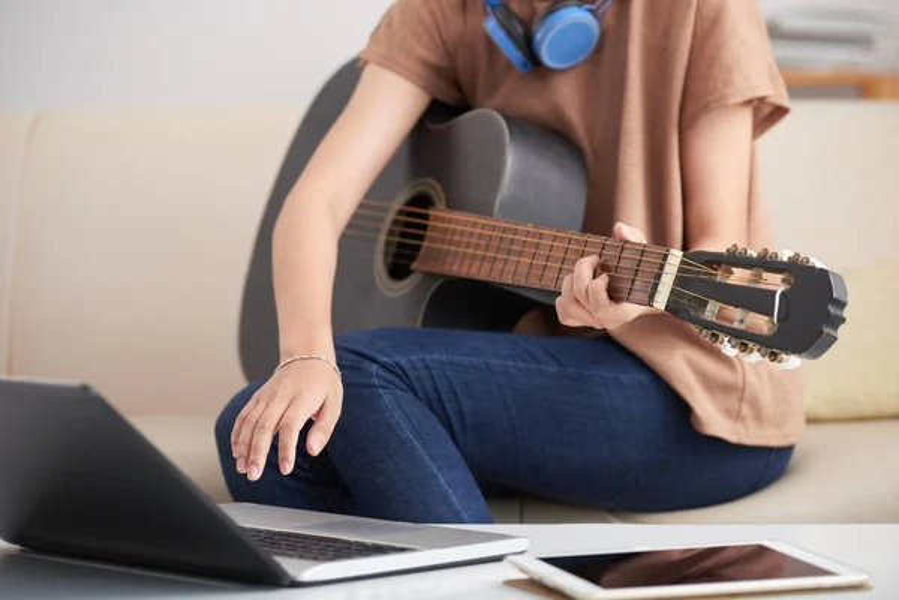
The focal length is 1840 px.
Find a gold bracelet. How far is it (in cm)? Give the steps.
Position in the image: (310, 357)
Edge pixels: (283, 360), (339, 368)
Span in the image = sqrt((339 - 283)^2 + (368 - 360)^2) = 57 px
Real span: about 6.1 cm
Depth = focal length * real span / span in the image = 1840 * 6.1 / 57 = 196.9 cm
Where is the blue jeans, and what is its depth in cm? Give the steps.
Position in the image: (499, 432)
Edge pixels: (216, 428), (791, 450)
Span in the image = sqrt((791 - 216)^2 + (450 - 428)^2) = 575 px
Real span: about 65.7 cm
Depth = focal length * real span / span in the image = 1840 * 65.7 / 575 = 210.2 cm
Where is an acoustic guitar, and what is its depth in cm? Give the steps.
Position in the image: (528, 239)
Edge pixels: (280, 180), (842, 320)
Span in the image = sqrt((842 - 280)^2 + (320 - 180)^2) = 579 px
Real span: about 70.9 cm
Depth = focal length * real span / span in the image = 1840 * 70.9 / 579 = 225.3 cm
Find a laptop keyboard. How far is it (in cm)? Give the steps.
Position in the image: (318, 546)
Edge pixels: (243, 530), (411, 551)
Span in the image = sqrt((411 - 243)^2 + (551 - 530)^2) = 169 px
Real span: about 14.4 cm
Depth = focal length * real span / span in the image = 1840 * 14.4 / 169 = 156.8 cm
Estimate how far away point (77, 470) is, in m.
1.50
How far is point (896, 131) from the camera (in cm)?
290.4
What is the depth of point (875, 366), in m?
2.61
